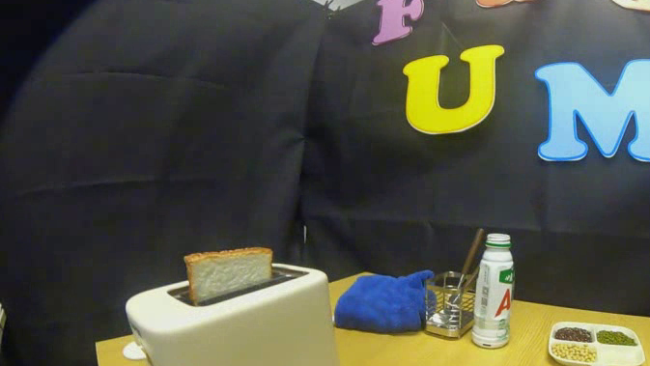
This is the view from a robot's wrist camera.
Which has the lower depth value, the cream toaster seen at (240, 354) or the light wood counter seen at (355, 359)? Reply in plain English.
The cream toaster.
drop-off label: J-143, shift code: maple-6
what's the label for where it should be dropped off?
J-143
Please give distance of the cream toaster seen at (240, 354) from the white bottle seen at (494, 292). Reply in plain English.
About 0.361 metres.
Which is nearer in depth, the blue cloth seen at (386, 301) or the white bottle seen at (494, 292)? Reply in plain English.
The white bottle is closest.
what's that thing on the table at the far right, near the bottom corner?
it's a small white divided dish with different beans or grains in it.
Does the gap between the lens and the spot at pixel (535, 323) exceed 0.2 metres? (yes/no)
Yes
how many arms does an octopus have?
an octopus has eight arms.
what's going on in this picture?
a slice of bread sticks out of a cream toaster by a wooden table with a blue cloth, a bottle and a divided dish, in front of a black backdrop with colorful letters.
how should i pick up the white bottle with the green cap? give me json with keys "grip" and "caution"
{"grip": "close around the middle of the body and lift straight up", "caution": "keep it upright and don't squeeze too hard"}
